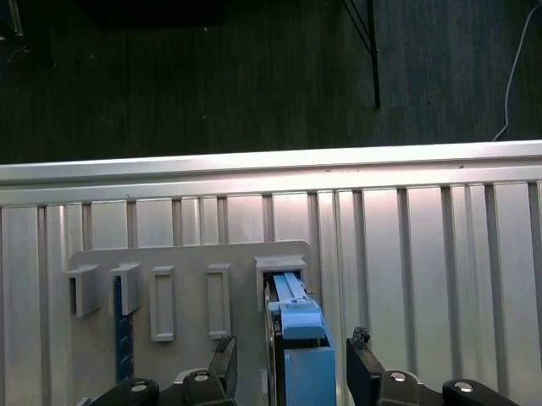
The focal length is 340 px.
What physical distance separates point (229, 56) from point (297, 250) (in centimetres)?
99.7

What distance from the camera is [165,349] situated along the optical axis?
28.1cm

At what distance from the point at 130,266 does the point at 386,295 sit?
8.67 inches

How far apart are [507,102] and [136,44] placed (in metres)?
1.273

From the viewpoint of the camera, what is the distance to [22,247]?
0.944ft

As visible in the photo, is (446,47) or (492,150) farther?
(446,47)

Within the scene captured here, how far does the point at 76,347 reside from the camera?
0.280 metres

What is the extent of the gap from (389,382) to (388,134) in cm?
111.7

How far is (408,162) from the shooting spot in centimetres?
29.9

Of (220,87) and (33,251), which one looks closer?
(33,251)

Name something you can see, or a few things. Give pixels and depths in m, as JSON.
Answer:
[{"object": "dark floor", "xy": [212, 76], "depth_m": 1.105}, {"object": "thin blue strip", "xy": [123, 326], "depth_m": 0.263}]

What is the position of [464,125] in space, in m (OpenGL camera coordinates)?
(0.662, 0.280, -1.131)

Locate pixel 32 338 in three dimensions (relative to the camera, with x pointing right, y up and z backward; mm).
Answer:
(-204, -113, -285)

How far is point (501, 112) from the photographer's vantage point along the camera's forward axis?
1.140 m

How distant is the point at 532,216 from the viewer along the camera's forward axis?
0.300m

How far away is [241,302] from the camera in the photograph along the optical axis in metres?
0.282

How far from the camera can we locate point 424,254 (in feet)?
0.968

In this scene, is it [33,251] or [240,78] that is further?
[240,78]
